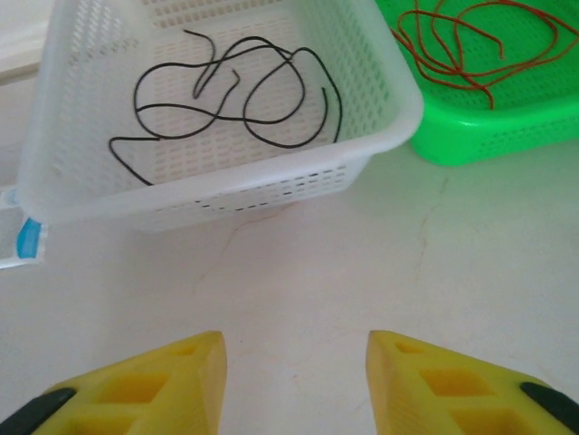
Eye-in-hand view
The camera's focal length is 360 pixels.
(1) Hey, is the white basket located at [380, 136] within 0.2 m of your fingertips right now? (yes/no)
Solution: Yes
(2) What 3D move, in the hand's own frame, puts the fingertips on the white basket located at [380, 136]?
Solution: Right 0.051 m; up 0.024 m; forward 0.141 m
